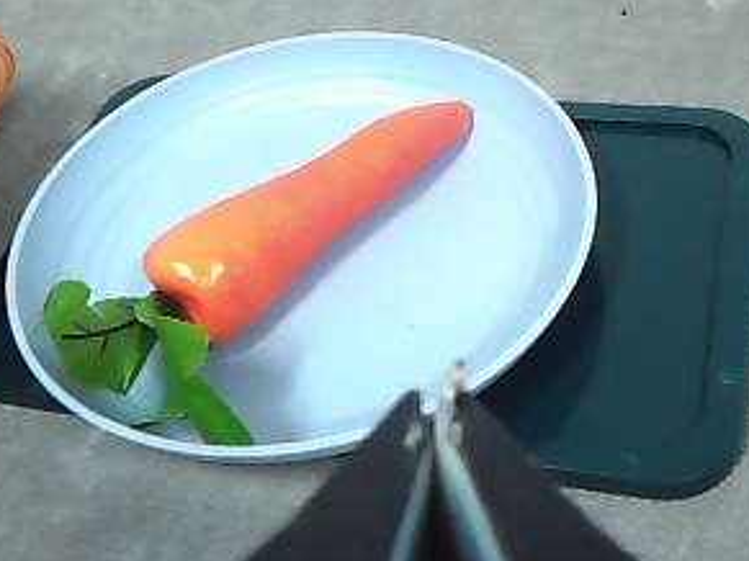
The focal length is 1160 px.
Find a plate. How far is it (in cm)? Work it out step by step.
Location: (462, 266)
Opposite edges: (32, 370), (567, 118)
Apparent span = √((567 − 32)² + (370 − 118)²) = 591 px
True span ≈ 19.8 cm
Depth = focal length × true span ÷ apparent span = 1160 × 19.8 ÷ 591 = 38.9 cm
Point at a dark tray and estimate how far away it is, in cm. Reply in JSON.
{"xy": [629, 400], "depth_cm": 36.1}
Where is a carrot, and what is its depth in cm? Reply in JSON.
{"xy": [222, 263], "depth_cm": 36.6}
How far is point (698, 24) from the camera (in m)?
0.499
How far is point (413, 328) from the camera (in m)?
0.387
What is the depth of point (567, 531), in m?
0.095
